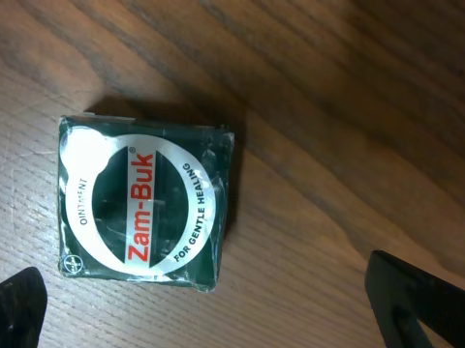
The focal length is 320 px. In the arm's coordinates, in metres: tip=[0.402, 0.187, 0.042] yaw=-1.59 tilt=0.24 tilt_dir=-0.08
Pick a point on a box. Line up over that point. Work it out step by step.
Box: at (147, 215)
Where the gripper would land: (195, 250)
Offset right in the picture: about -0.018 m
Offset up in the picture: about 0.015 m
Picture right, in the arm's axes = (cos(yaw), sin(yaw)) = (cos(-1.59), sin(-1.59)) = (-0.019, -1.000)
Picture up, in the arm's axes = (-sin(yaw), cos(yaw)) = (1.000, -0.019)
Move = offset right * picture right + offset up * picture up = -0.018 * (-0.019, -1.000) + 0.015 * (1.000, -0.019) = (0.015, 0.018) m
Goal = tip + move = (0.402, 0.187) + (0.015, 0.018) = (0.417, 0.205) m
Length of the move = sqrt(0.015^2 + 0.018^2) = 0.023 m
Already lined up (within 0.02 m)? 0.023 >= 0.02, so no
